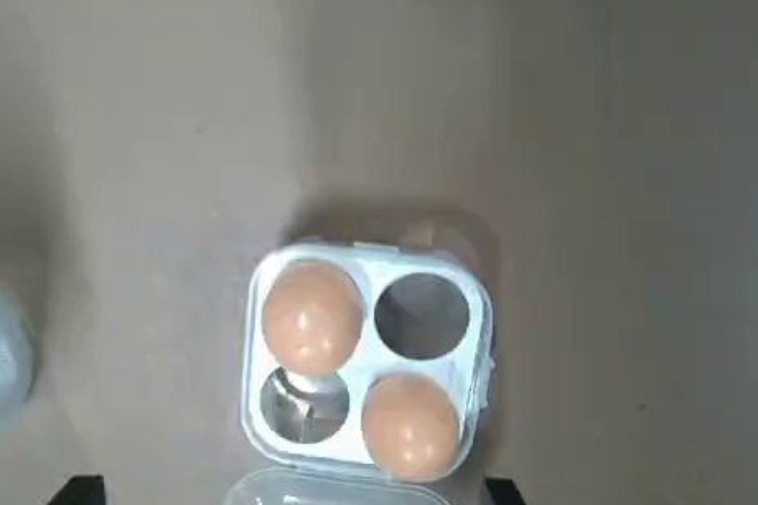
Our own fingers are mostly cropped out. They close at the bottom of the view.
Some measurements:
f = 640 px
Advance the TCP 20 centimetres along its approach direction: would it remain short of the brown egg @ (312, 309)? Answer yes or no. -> No.
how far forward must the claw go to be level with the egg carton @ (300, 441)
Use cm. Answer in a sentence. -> The axial distance from the jaws to the egg carton @ (300, 441) is 12.8 centimetres.
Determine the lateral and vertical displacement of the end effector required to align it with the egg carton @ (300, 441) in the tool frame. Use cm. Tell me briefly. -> Shift 0.7 centimetres left and 3.8 centimetres down.
